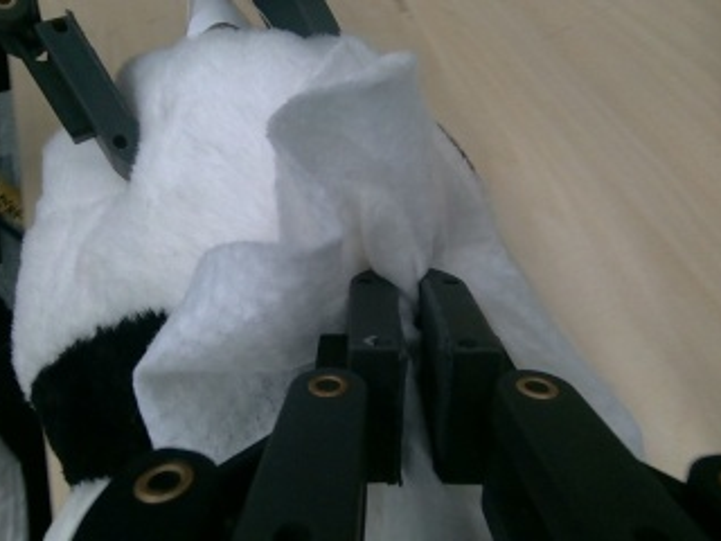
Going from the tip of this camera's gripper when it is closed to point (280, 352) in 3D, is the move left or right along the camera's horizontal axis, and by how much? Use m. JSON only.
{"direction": "left", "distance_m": 0.024}

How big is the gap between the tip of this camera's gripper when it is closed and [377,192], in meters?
0.024

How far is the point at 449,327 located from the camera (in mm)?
80

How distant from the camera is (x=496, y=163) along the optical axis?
0.813 ft

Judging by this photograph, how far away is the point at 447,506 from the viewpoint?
0.268 feet

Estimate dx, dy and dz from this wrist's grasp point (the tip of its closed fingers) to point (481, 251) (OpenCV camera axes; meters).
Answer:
(0.028, -0.012, 0.032)

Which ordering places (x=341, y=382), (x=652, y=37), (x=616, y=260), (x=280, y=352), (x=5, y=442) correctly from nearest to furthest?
(x=341, y=382) → (x=280, y=352) → (x=616, y=260) → (x=652, y=37) → (x=5, y=442)

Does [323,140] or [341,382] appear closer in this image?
[341,382]

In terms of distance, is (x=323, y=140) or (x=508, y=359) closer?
(x=508, y=359)

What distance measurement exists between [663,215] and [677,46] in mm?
110

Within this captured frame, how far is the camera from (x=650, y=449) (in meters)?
0.180

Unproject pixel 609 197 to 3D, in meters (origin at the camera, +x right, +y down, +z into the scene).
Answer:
(0.116, -0.034, 0.229)

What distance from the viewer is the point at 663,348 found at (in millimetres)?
196

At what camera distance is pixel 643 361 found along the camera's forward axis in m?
0.194

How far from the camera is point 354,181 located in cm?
10.7

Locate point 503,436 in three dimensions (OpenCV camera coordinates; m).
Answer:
(0.019, 0.022, 0.065)

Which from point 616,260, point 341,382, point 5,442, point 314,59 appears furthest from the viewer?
point 5,442

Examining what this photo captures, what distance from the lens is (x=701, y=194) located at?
0.729ft

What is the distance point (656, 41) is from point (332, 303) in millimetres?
268

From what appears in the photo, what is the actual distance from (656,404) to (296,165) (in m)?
0.169

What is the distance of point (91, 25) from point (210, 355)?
14.59 inches

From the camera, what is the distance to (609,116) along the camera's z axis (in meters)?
0.250

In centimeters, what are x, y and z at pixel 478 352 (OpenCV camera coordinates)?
(1.8, 1.2, 7.3)

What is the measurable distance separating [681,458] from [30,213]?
338 mm

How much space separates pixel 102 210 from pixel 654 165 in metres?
0.237

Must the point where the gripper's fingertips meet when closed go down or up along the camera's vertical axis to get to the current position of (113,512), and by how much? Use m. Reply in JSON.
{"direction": "down", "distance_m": 0.018}

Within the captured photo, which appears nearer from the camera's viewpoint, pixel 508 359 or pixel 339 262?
pixel 508 359
